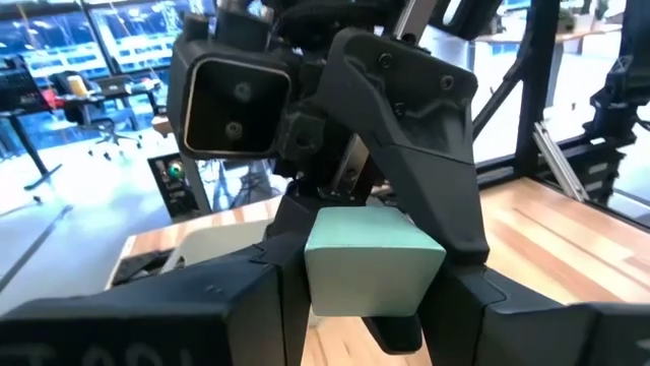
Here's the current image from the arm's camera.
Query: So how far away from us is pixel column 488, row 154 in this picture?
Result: Approx. 27.1 inches.
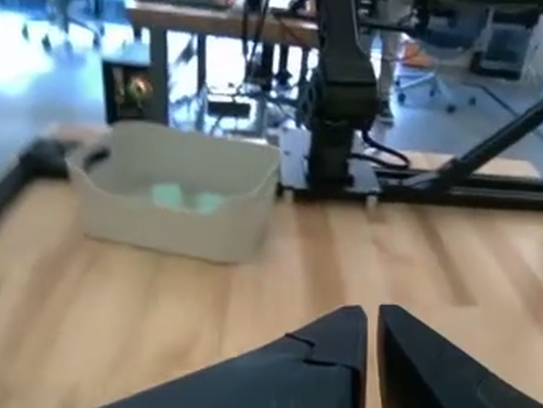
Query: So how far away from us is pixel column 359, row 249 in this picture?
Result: Approx. 22.9 inches.
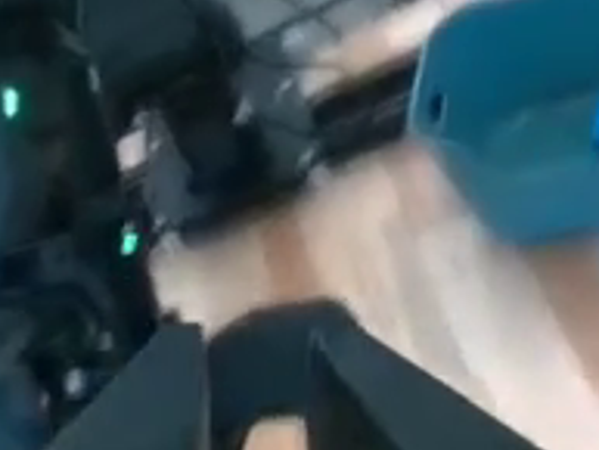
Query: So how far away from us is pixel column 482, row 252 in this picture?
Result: Approx. 21.4 inches.
